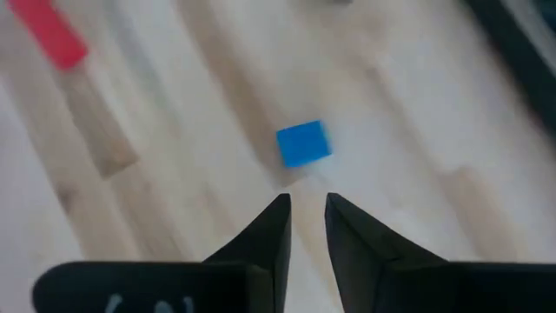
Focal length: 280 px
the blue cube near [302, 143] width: 4.2cm
